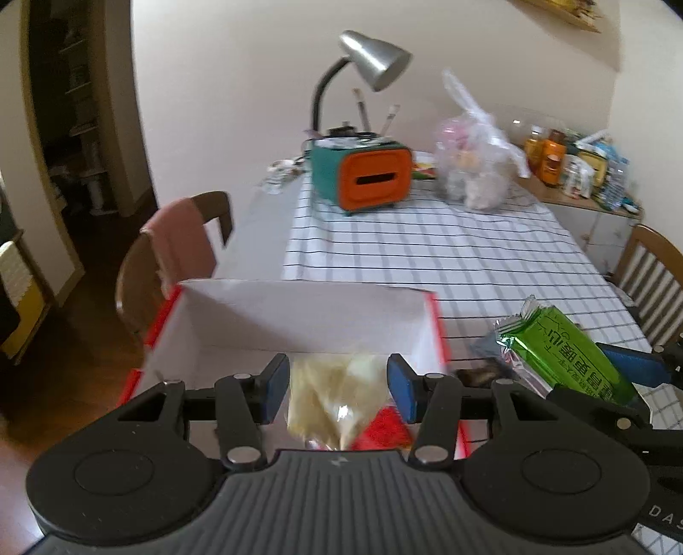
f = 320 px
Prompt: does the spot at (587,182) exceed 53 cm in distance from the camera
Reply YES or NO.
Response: YES

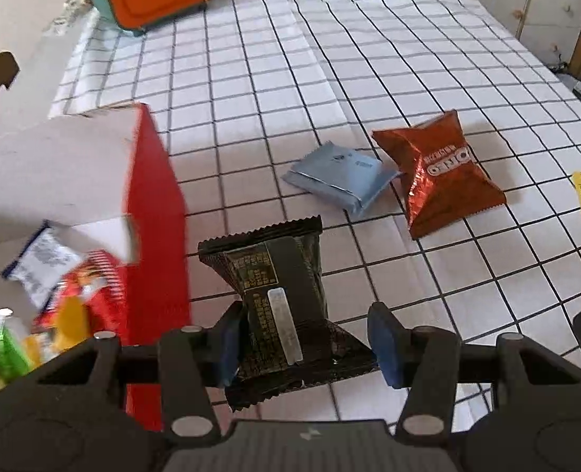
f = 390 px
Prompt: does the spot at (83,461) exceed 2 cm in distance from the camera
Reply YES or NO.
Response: YES

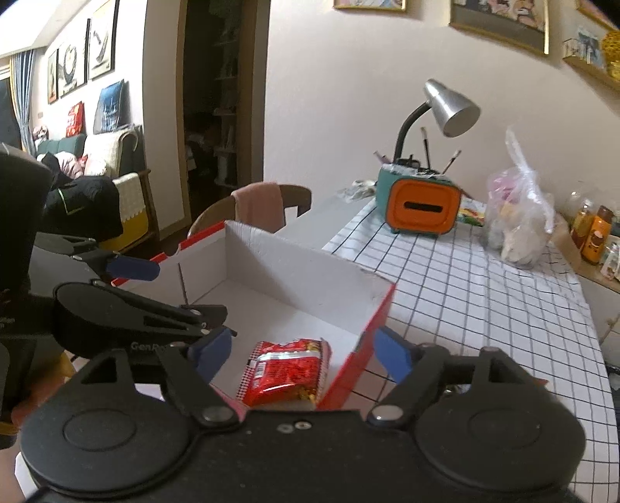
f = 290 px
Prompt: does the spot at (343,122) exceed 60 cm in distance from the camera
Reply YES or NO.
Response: YES

